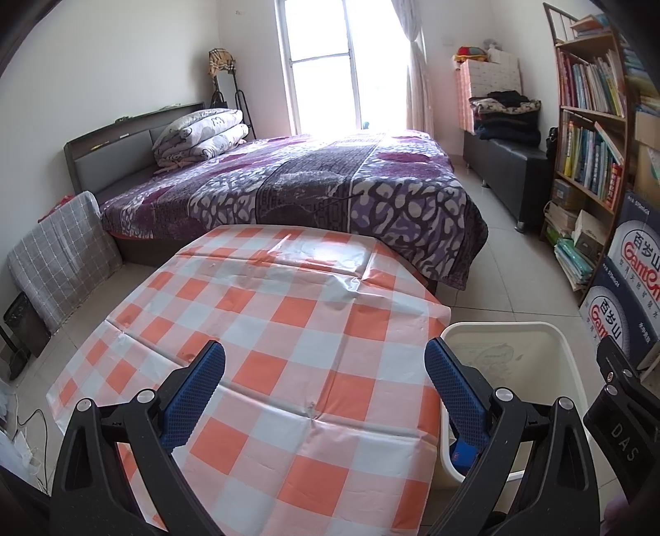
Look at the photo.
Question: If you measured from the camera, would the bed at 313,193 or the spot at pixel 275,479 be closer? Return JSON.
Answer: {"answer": "spot at pixel 275,479"}

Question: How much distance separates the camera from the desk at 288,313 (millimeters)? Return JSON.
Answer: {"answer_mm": 377}

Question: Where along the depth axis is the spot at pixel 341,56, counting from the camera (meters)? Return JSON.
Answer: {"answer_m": 1.872}

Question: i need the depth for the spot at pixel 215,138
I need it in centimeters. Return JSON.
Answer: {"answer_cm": 156.8}

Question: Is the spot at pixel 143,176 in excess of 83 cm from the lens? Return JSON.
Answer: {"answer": true}

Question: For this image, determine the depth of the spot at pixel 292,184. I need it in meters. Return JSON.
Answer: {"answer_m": 0.634}

